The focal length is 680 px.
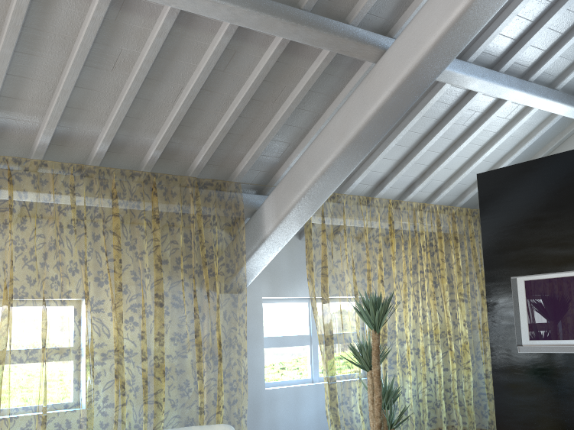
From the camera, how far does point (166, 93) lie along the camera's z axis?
503 centimetres

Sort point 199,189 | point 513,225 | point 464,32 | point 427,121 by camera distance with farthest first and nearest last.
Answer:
1. point 199,189
2. point 427,121
3. point 513,225
4. point 464,32

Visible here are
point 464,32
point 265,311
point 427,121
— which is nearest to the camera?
point 464,32

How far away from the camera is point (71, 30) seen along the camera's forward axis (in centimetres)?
434

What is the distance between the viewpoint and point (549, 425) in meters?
5.35

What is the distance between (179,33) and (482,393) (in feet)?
38.8

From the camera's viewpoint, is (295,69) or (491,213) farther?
(491,213)

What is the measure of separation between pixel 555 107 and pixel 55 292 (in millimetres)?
7322

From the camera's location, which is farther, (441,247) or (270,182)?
(441,247)

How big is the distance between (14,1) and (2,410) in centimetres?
600

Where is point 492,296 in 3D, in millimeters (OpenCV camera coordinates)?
(1818, 723, 5899)

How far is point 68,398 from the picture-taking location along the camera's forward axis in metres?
9.89

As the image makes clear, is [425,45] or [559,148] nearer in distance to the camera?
[425,45]

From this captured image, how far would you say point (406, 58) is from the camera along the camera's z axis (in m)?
4.72

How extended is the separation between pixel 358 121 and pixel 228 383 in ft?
23.1

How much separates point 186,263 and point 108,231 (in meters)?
1.36

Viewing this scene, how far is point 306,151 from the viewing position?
18.4ft

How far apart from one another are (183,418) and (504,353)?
622 cm

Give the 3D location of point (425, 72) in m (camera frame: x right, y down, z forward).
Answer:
(0.98, -1.00, 4.76)

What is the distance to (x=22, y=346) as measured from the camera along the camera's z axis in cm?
993

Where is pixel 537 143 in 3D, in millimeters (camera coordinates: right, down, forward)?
(2722, -781, 7252)

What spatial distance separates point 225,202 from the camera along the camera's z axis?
11530mm

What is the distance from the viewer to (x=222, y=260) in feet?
37.0
